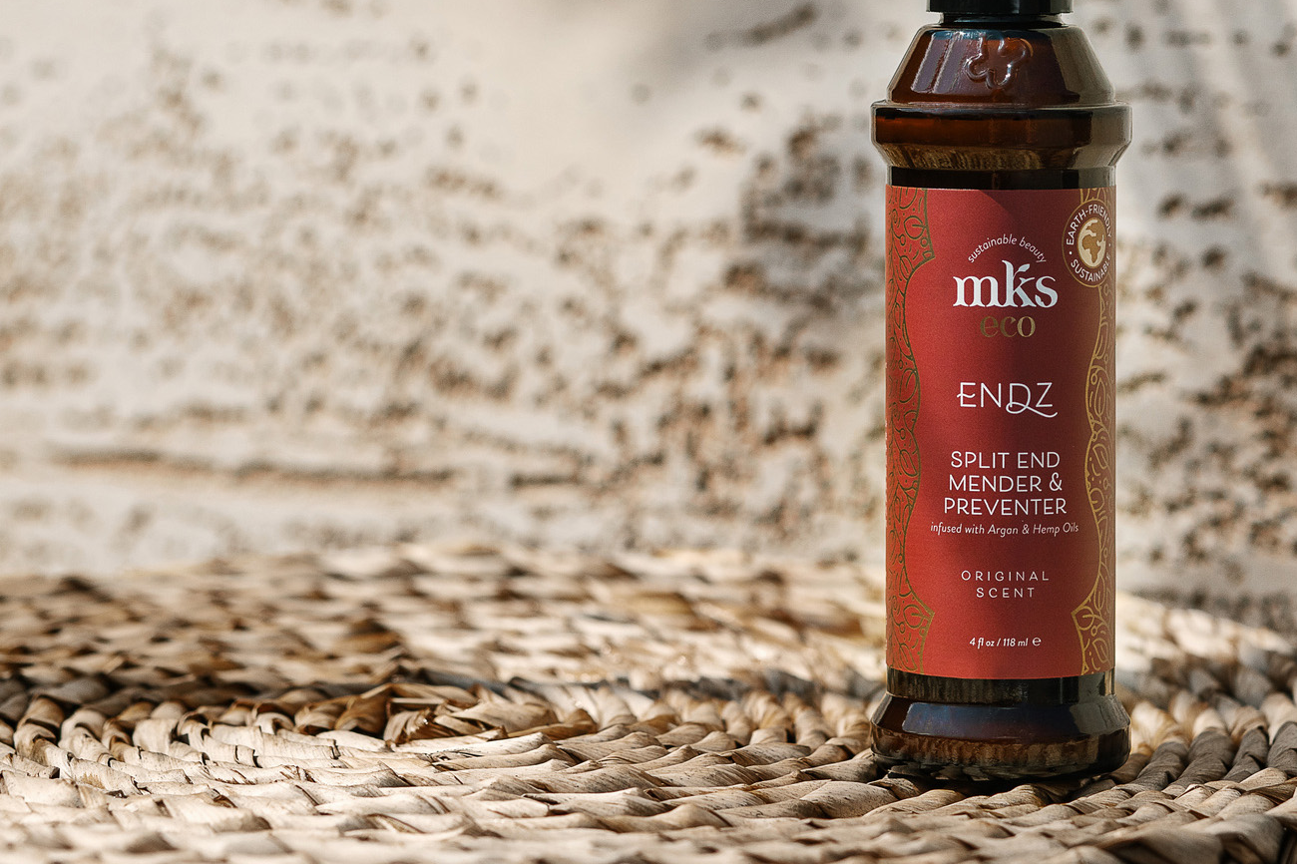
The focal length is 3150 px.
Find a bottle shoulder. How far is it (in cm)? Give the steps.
Pixel: (1001, 70)
Edge pixels: (898, 70), (1103, 70)
Span in the image = 1103 − 898 = 205 px
Physical span ≈ 3.5 cm
Depth = focal length × physical span / span in the image = 3150 × 3.5 / 205 = 53.8 cm
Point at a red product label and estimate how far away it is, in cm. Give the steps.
Pixel: (1001, 434)
Edge pixels: (1001, 192), (1001, 676)
Span in the image = 676 − 192 = 484 px
Physical span ≈ 8.1 cm
Depth = focal length × physical span / span in the image = 3150 × 8.1 / 484 = 52.7 cm
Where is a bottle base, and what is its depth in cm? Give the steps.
Pixel: (1001, 736)
Edge pixels: (871, 734), (1125, 739)
Span in the image = √((1125 − 871)² + (739 − 734)²) = 254 px
Physical span ≈ 4.3 cm
Depth = focal length × physical span / span in the image = 3150 × 4.3 / 254 = 53.3 cm
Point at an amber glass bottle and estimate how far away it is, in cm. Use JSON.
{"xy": [1003, 332], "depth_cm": 52.3}
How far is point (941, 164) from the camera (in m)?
0.53
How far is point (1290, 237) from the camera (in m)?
0.70
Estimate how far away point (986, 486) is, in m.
0.52
